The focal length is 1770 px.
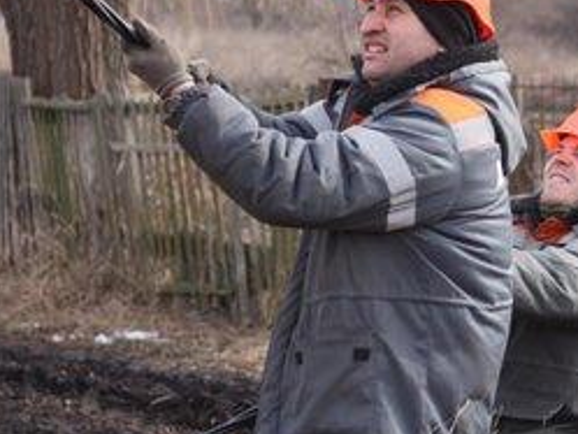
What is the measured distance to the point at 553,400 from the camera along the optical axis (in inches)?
169

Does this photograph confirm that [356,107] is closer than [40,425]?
Yes

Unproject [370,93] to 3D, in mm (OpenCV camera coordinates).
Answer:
(177, -268, 3865)

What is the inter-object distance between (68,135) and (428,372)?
33.4 feet

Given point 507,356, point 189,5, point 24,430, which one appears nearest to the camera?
point 507,356

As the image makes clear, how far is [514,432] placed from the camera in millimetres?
4320

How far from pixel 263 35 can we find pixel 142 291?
17990mm

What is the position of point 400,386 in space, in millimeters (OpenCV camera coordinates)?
(228, 346, 3606)

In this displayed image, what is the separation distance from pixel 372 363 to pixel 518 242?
105 cm

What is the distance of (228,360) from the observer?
435 inches

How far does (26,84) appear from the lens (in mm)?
14048

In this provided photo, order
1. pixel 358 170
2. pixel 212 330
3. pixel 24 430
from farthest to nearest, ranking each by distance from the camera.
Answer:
pixel 212 330 > pixel 24 430 > pixel 358 170

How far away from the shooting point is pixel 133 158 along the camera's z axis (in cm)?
1300

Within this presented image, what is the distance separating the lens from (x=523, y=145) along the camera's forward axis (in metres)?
3.98

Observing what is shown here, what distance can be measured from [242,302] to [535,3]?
36.1 meters

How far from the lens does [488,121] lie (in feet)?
12.4

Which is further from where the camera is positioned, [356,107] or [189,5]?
[189,5]

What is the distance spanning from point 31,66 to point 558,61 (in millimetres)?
21029

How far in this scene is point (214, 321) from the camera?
40.8 feet

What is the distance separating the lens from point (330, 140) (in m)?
3.55

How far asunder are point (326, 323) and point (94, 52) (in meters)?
11.0

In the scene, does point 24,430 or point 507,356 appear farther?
point 24,430

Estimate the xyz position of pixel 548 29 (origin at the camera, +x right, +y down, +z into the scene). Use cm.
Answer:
(652, -471, 4445)
